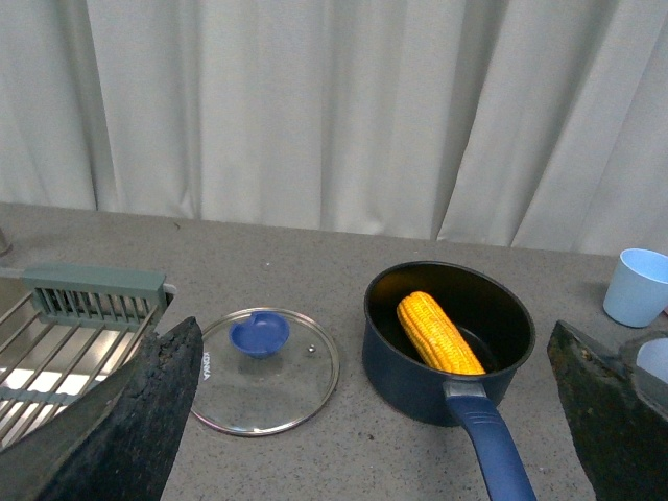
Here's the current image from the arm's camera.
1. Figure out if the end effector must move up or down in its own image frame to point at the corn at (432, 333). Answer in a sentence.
Move down in the image.
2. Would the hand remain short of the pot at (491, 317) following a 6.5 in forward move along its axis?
Yes.
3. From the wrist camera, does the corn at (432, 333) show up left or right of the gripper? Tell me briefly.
Going by the photo, right.
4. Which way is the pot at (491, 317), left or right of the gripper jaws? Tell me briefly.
Right, judging by the image.
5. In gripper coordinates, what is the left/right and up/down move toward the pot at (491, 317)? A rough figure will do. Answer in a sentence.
Go 7 in right and 9 in down.
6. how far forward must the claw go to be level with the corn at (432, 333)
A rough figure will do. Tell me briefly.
About 10 in, forward only.
